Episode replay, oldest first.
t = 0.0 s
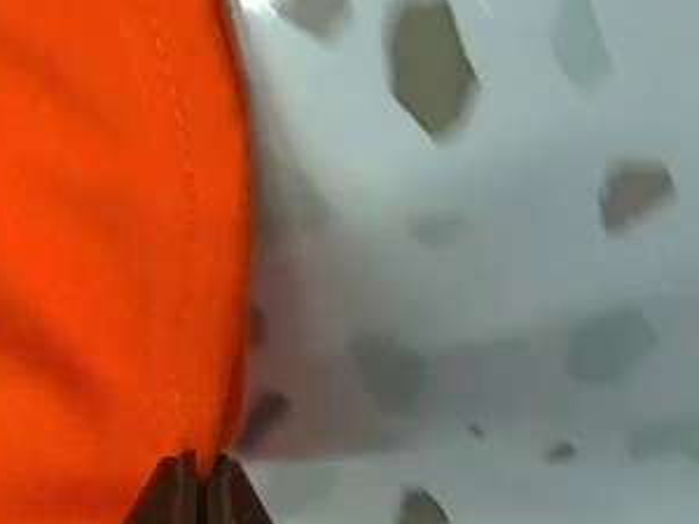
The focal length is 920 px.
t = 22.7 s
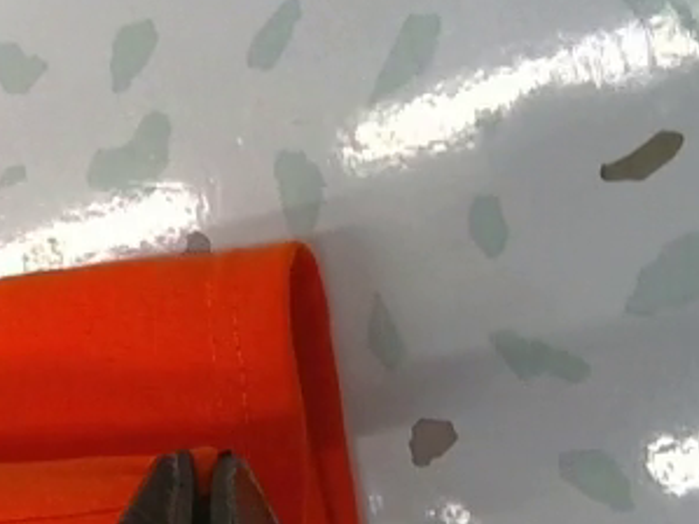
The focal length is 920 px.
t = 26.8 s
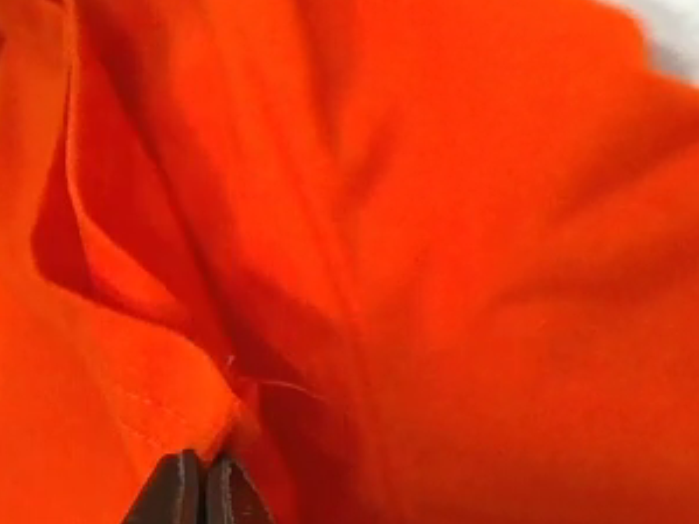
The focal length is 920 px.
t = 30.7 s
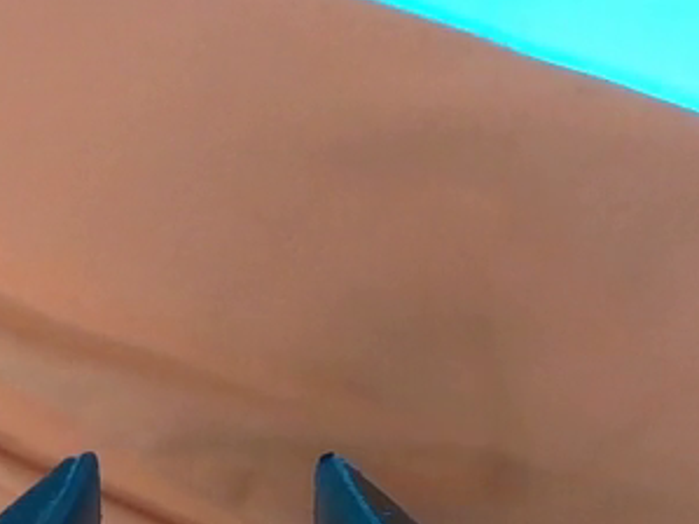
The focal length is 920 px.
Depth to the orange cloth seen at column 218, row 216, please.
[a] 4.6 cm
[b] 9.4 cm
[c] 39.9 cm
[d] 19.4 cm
[d] 19.4 cm
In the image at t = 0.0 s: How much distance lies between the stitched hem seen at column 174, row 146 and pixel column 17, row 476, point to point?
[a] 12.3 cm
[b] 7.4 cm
[b] 7.4 cm
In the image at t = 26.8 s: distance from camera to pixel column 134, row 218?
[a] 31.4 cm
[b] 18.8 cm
[b] 18.8 cm
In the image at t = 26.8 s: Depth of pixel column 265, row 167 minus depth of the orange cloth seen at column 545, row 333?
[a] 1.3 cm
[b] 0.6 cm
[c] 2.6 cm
[c] 2.6 cm
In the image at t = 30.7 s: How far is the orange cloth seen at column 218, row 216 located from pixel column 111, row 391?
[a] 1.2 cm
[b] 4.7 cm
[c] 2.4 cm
[b] 4.7 cm
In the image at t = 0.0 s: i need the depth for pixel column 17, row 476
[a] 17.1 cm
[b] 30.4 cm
[a] 17.1 cm
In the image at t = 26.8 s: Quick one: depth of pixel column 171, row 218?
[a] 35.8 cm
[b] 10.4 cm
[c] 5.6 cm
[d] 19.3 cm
[d] 19.3 cm
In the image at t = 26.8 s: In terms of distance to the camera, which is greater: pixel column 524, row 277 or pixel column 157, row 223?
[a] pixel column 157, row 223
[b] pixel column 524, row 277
[a] pixel column 157, row 223
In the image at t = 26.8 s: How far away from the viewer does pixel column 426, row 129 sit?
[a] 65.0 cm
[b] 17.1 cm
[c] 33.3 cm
[b] 17.1 cm
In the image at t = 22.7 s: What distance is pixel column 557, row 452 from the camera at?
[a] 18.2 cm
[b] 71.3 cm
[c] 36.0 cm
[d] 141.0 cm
[a] 18.2 cm
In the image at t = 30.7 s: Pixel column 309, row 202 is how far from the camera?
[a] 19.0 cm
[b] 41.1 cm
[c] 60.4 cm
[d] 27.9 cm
[a] 19.0 cm
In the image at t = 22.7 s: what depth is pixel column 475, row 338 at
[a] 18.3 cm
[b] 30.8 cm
[a] 18.3 cm
